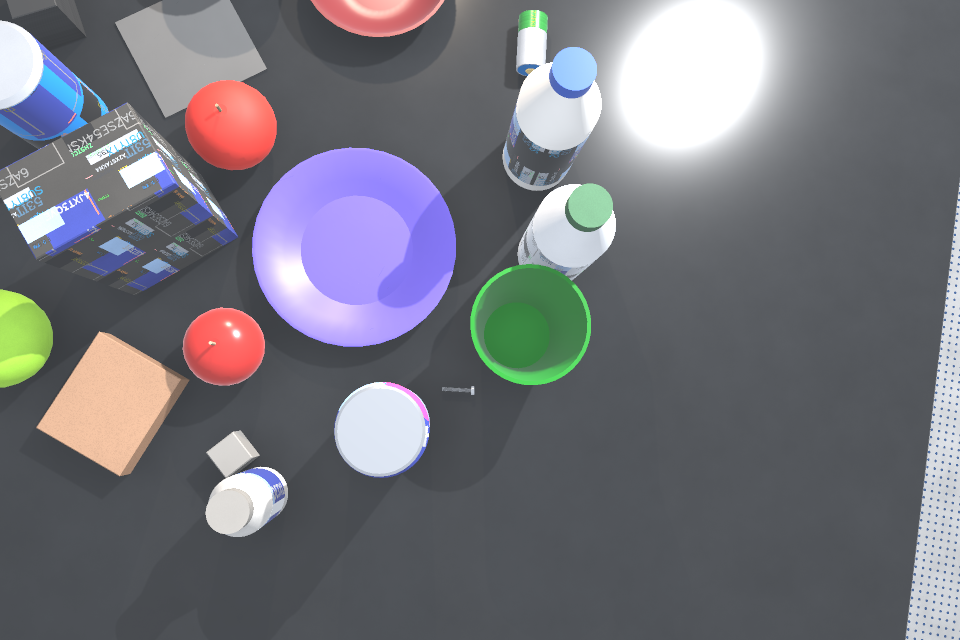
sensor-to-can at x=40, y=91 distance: 536mm.
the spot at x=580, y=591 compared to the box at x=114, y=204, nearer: The box at x=114, y=204.
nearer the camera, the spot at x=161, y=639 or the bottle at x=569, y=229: The bottle at x=569, y=229.
